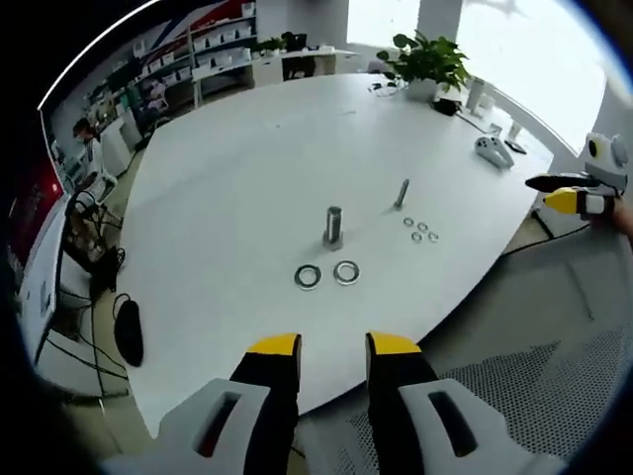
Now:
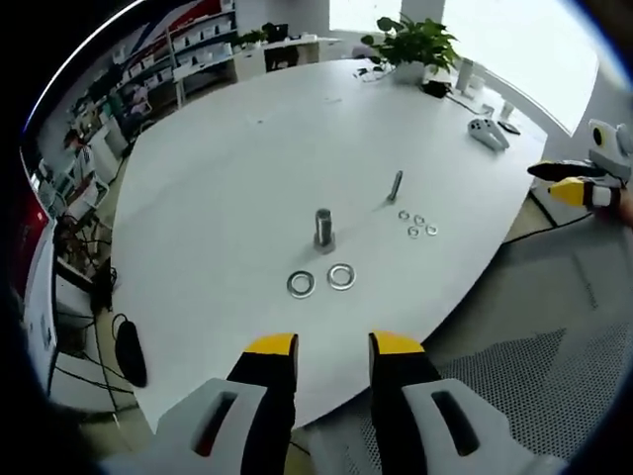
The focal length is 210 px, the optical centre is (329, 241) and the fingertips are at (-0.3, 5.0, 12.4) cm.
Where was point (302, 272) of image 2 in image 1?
[310, 266]
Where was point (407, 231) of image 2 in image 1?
[411, 236]
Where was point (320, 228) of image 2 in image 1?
[331, 224]
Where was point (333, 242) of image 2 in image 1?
[341, 241]
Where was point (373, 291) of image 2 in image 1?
[376, 289]
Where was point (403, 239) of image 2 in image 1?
[406, 244]
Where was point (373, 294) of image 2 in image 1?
[375, 291]
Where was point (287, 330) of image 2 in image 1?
[290, 329]
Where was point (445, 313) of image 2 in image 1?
[442, 315]
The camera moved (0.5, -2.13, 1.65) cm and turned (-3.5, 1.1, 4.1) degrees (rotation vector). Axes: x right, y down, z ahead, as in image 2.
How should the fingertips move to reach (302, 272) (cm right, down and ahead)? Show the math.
Same point in image 1: (310, 266)
Lens distortion: too large to triangulate
Depth ≈ 27.1 cm
Right of the camera = (x − centre x) × depth / focal length = (302 − 329) × 27.1 / 210 = -3.5 cm
Down from the camera = (y − centre y) × depth / focal length = (272 − 241) × 27.1 / 210 = 4.0 cm
Offset = (right, down, depth) − fingertips = (-3.5, 4.0, 27.1) − (-0.3, 5.0, 12.4) = (-3.2, -1.0, 14.7) cm
Is that point where the fingertips would close? no
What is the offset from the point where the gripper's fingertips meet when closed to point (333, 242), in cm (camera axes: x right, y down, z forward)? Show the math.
Same point in image 1: (341, 241)
Lens distortion: small
With the camera's turn undone = (341, 241) rotated by (3.5, -1.1, -4.1) degrees = (336, 227)
Disparity in y = 227 − 242 = -15 px
Pixels from centre = 227 − 241 = -14 px
Depth = (focal length × move down − pixels from centre × move ahead) / disparity = (210 × (-2.13) − (-14) × 1.65) / (-15) = (-447.3 − (-23.1)) / (-15) = -424.2 / (-15) = 28.3 cm
Right of the camera = (x − centre x) × depth / focal length = (333 − 329) × 28.3 / 210 = 0.5 cm
Down from the camera = (y − centre y) × depth / focal length = (242 − 241) × 28.3 / 210 = 0.1 cm
Offset = (right, down, depth) − fingertips = (0.5, 0.1, 28.3) − (-0.3, 5.0, 12.4) = (0.8, -4.9, 15.9) cm
Is that point where the fingertips would close? no
